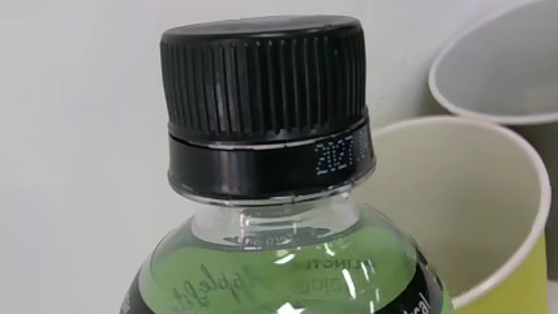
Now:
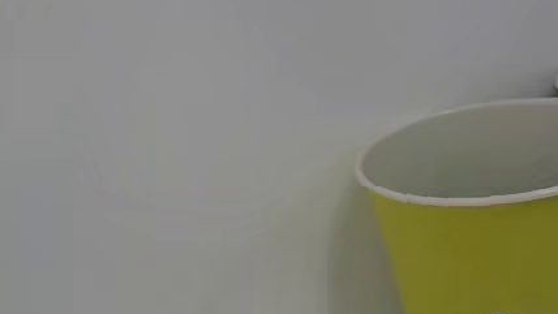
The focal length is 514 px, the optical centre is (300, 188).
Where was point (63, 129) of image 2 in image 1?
out of view
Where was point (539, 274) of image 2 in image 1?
out of view
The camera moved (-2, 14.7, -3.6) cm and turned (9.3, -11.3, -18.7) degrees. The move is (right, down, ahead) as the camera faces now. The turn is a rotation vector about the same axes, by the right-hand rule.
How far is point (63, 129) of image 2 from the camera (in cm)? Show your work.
Match in image 1: out of view, so can't triangulate
Depth by eye ≈ 37.5 cm
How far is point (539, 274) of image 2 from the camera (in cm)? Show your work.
Match in image 1: out of view, so can't triangulate
Depth by eye ≈ 32.6 cm
